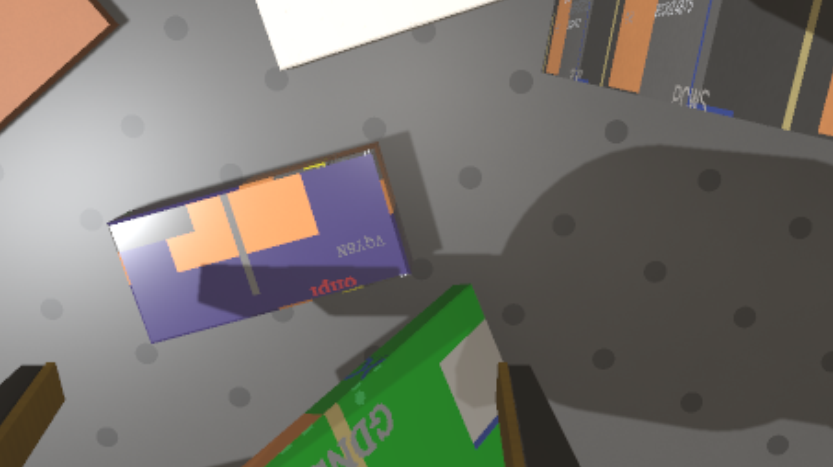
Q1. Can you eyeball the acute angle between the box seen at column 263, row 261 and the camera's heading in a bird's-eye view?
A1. 70 degrees

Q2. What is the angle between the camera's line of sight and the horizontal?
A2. 75 degrees

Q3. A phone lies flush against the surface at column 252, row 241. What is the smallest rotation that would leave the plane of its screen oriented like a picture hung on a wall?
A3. 90 degrees

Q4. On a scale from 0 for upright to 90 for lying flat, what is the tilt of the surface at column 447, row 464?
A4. 39 degrees

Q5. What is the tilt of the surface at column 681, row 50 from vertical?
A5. 0 degrees

